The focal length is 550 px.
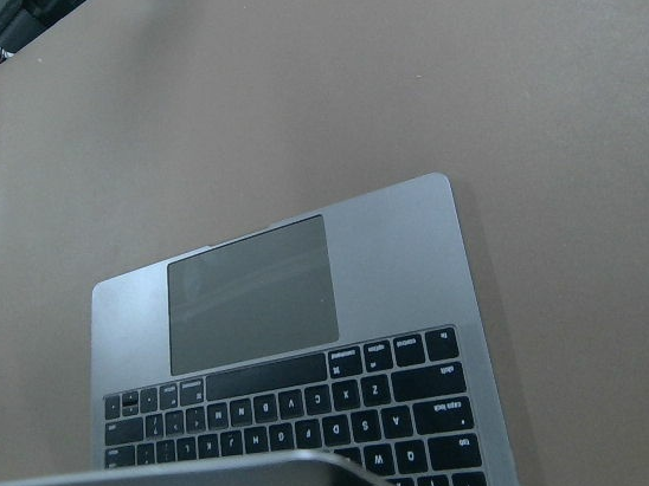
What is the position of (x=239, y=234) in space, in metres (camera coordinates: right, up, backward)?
(-0.063, 0.006, -0.403)

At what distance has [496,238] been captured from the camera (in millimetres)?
315

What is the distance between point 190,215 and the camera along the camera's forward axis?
429 mm

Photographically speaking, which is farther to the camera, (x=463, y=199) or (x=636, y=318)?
(x=463, y=199)

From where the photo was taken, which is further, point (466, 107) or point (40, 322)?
point (40, 322)

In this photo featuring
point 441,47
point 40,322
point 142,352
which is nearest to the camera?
point 441,47

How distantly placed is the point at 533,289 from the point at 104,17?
489mm

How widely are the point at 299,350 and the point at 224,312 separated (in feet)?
0.222

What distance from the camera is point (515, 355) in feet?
0.969

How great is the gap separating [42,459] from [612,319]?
0.436 m

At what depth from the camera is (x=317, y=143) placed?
15.32 inches

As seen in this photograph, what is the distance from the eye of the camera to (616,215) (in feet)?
0.950

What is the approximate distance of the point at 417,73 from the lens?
0.365m

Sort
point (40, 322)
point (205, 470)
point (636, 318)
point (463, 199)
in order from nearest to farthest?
point (205, 470) < point (636, 318) < point (463, 199) < point (40, 322)

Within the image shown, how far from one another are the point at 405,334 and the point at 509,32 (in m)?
0.197

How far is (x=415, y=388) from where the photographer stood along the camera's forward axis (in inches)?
12.12

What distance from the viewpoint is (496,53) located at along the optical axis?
0.342 metres

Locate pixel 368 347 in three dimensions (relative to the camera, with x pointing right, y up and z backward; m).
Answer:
(0.026, -0.062, -0.326)

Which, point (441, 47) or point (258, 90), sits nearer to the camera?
point (441, 47)

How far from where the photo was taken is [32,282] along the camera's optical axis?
50.3 cm

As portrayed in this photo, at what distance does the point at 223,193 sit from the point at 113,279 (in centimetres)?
12.1

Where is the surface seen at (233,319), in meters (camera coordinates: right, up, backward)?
(-0.063, -0.053, -0.377)

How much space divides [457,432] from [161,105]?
1.175 feet
